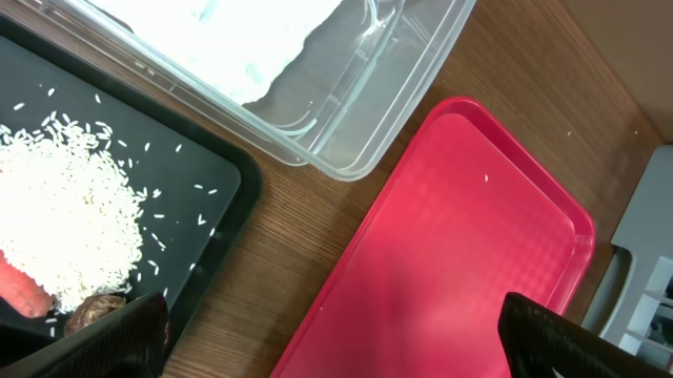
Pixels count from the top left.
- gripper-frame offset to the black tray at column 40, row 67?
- left 0.189 meters, up 0.048 meters, forward 0.157 meters
